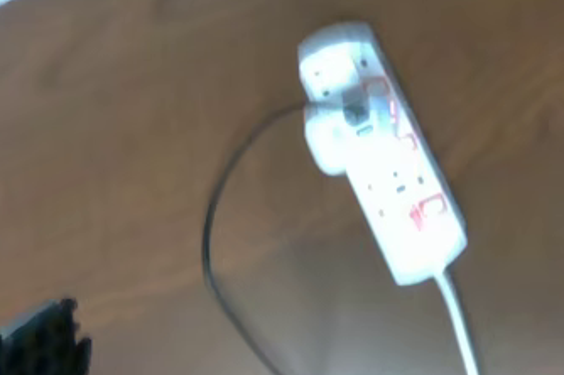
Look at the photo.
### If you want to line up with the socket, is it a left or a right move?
right

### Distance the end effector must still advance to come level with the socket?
30.7 cm

